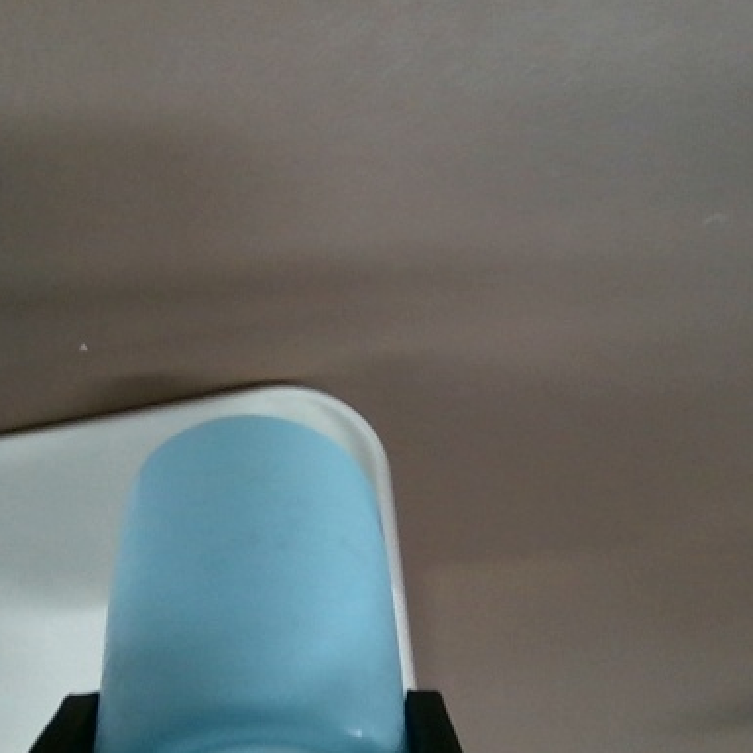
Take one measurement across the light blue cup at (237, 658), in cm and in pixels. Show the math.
Real size ~ 5.8 cm
Opposite edges: (105, 658), (398, 658)
Size in pixels = 398 - 105 = 293 px
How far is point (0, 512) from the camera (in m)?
0.25
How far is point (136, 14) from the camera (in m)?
0.20
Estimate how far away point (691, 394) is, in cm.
26.6
